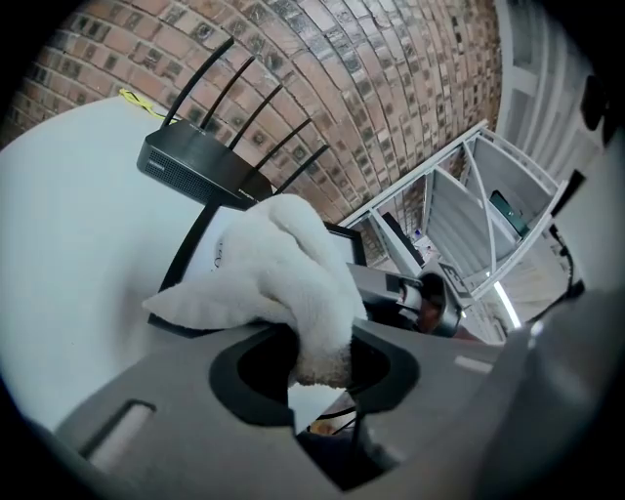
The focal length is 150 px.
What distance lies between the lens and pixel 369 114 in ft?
1.290

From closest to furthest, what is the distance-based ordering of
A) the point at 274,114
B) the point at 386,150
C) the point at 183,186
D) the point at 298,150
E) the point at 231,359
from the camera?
the point at 231,359, the point at 183,186, the point at 274,114, the point at 298,150, the point at 386,150

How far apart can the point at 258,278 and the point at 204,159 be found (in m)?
0.230

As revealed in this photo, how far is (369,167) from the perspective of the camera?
57.6 centimetres

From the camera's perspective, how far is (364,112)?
385 mm

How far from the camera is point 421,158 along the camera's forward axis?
1.980ft

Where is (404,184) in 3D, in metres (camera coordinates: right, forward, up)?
(0.466, 0.635, 0.308)

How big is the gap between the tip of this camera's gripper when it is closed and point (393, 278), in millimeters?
77

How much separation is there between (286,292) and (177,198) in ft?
0.691

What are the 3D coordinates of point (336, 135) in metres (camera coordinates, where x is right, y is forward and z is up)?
(0.085, 0.432, 0.378)

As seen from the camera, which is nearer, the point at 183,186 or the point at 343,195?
the point at 183,186

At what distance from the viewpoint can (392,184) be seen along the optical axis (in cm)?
69.6

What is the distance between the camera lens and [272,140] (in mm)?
389

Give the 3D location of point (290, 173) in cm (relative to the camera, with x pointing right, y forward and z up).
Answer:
(-7.5, 49.7, 26.0)

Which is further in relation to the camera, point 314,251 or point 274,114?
point 274,114

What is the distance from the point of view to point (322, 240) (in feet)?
0.313

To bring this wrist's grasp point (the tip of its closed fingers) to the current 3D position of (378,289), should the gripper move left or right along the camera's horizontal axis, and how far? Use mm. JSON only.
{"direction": "right", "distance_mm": 52}

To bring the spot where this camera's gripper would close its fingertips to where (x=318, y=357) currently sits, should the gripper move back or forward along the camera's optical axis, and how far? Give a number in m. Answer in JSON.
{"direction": "back", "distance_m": 0.042}

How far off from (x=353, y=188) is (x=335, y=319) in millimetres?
678

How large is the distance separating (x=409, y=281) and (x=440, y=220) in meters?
1.135

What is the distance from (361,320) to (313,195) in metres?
0.594

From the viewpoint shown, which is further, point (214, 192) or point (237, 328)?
point (214, 192)

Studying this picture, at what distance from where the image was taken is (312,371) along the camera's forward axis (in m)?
0.066

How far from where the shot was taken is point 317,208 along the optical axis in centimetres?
67.7

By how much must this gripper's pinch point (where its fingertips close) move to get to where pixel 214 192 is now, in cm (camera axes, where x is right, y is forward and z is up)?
(-15.1, 7.8, 13.1)

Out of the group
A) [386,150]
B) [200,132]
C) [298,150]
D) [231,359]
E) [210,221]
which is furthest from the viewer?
[386,150]

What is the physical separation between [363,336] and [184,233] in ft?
0.678
